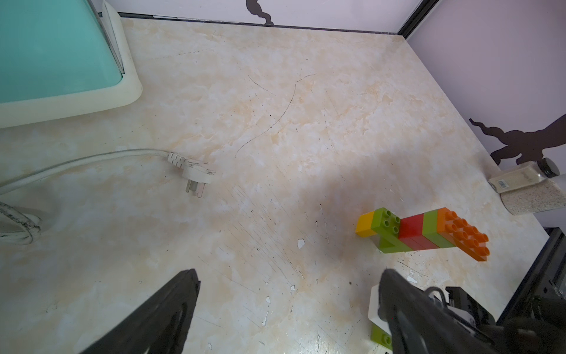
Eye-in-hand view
Q: which is nearer, the spot at (216, 207) or the spot at (483, 102)
A: The spot at (216, 207)
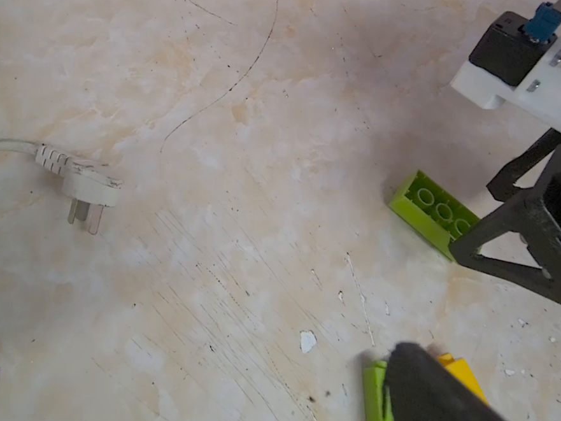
Q: which is nearer, the spot at (63, 344) or the spot at (41, 100)
A: The spot at (63, 344)
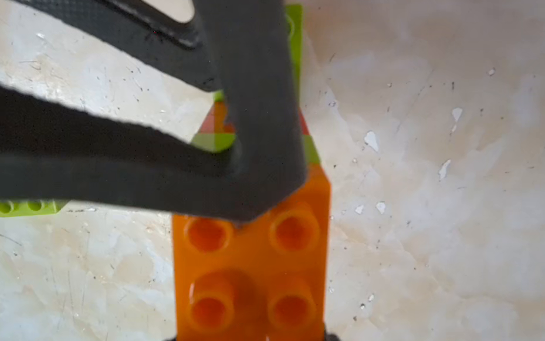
Q: which is nearer, the spot at (94, 283) or the spot at (537, 55)
A: The spot at (537, 55)
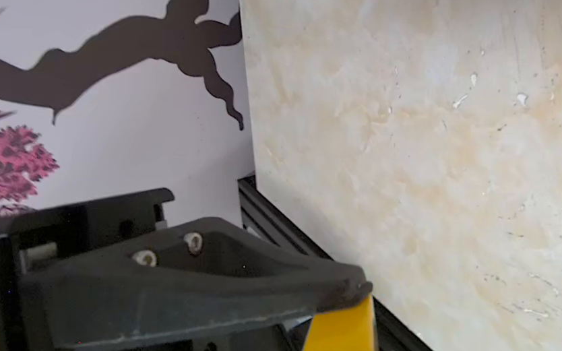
Q: which is nearer, the spot at (461, 174) or the spot at (484, 23)
A: The spot at (484, 23)
